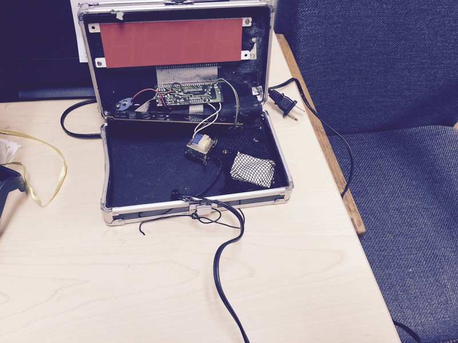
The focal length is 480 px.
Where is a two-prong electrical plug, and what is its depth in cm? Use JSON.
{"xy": [283, 102], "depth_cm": 60.4}
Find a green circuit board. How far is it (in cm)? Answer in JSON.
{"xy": [189, 93], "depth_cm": 54.9}
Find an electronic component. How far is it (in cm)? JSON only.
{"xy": [172, 42], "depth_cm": 52.2}
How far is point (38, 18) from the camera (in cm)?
54.4
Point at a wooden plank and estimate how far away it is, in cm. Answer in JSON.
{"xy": [324, 142], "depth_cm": 60.6}
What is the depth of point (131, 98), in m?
0.553
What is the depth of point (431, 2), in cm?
62.8
